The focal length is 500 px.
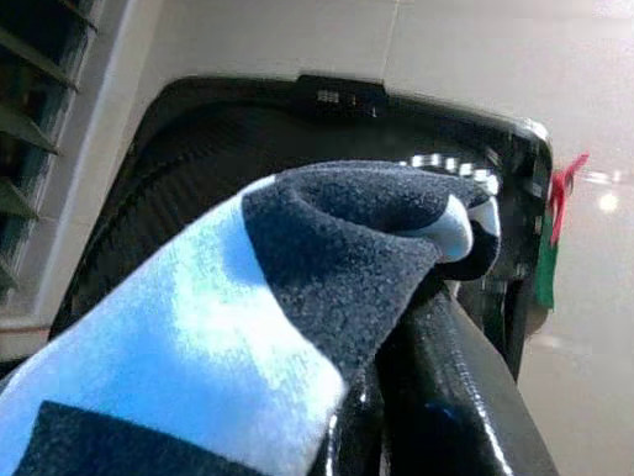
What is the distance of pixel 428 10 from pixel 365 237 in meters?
1.011

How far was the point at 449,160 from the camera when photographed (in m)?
0.548

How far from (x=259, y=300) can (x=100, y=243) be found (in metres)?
0.585

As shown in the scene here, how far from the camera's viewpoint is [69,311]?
1.888 feet

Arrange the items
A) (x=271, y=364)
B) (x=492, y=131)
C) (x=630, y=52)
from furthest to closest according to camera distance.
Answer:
(x=630, y=52)
(x=492, y=131)
(x=271, y=364)

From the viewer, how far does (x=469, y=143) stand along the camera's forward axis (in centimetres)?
54.8

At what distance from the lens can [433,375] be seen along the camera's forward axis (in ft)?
0.213

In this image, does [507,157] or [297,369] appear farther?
[507,157]

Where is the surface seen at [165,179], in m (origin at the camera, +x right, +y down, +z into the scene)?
(-0.178, -0.070, 0.584)

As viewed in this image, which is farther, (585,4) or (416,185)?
(585,4)

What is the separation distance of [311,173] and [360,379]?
0.029 m

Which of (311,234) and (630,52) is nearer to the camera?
(311,234)

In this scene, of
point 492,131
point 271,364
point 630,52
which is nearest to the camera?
point 271,364

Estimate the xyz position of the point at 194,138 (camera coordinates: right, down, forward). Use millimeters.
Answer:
(-151, -122, 604)

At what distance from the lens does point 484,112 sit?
21.20 inches

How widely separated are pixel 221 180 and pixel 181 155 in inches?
2.85

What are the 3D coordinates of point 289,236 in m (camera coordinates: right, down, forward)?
(-0.003, 0.000, 0.063)

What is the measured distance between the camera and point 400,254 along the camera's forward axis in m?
0.066

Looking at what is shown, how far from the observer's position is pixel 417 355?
0.067 m

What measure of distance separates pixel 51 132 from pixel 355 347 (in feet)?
3.992

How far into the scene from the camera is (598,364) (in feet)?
2.762

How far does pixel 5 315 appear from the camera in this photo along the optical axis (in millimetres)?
1057

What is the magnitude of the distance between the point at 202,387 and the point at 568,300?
92.2cm
